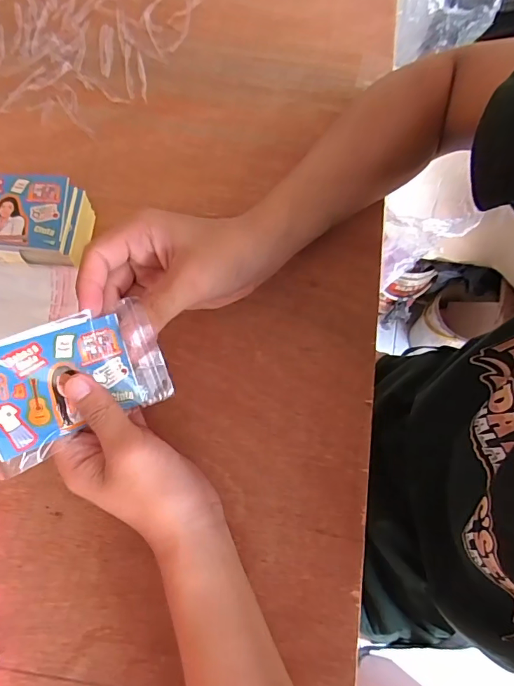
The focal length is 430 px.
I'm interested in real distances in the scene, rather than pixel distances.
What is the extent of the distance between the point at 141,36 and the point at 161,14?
1.71 inches

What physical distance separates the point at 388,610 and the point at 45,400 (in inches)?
16.19

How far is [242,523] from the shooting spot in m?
0.29

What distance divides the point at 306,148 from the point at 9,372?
0.34 meters

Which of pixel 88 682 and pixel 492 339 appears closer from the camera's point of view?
pixel 88 682

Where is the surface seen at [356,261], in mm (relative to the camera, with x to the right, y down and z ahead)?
(83, -64, 388)

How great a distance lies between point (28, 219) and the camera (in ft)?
1.08

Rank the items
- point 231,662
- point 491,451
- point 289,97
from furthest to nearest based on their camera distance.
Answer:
point 289,97 → point 491,451 → point 231,662

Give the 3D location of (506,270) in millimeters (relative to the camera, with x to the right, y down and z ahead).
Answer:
(625, -165, 1171)

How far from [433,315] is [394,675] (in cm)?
93.2

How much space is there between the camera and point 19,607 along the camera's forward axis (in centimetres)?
24.9

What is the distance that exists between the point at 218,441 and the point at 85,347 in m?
0.12

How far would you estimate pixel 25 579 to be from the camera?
0.838 feet

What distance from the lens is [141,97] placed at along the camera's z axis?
44.3 cm

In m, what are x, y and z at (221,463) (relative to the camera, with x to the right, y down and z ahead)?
(-0.027, 0.091, 0.302)

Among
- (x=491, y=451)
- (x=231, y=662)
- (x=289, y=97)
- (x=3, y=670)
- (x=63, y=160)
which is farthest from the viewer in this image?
(x=289, y=97)

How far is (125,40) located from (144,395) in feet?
1.31

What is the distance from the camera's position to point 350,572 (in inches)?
11.01

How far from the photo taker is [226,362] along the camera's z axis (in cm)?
33.7

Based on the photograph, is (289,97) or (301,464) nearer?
(301,464)

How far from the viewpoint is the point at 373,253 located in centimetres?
39.6

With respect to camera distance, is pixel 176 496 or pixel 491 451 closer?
pixel 176 496

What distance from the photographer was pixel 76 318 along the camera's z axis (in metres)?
0.25
